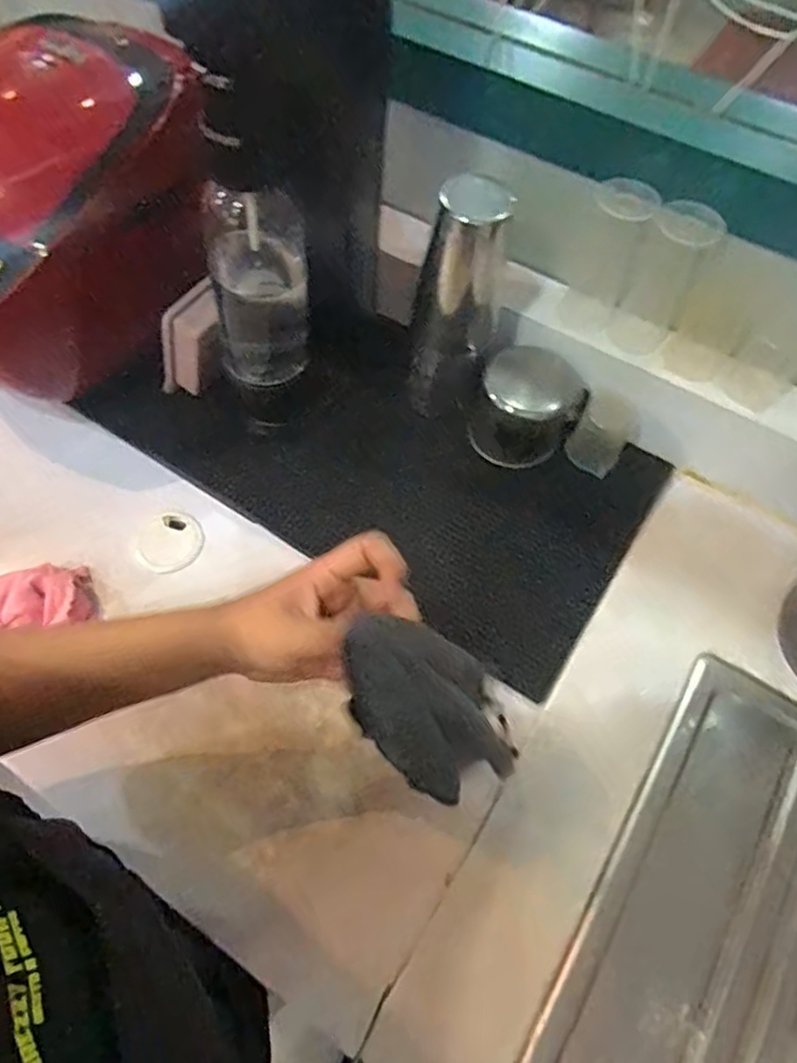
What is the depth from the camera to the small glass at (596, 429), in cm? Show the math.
Opposite edges: (621, 396), (584, 472)
True span across the line of sight: about 8.4 cm
Span in the image = sqrt((621 - 584)^2 + (472 - 396)^2) = 85 px
Focal length: about 650 px
Distance from the camera = focal length * true span / span in the image = 650 * 8.4 / 85 = 64.2 cm
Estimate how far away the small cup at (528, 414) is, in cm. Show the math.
Opposite edges: (526, 345), (526, 468)
True span across the line of sight: about 12.6 cm
Span in the image = 468 - 345 = 123 px
Distance from the camera = focal length * true span / span in the image = 650 * 12.6 / 123 = 66.6 cm
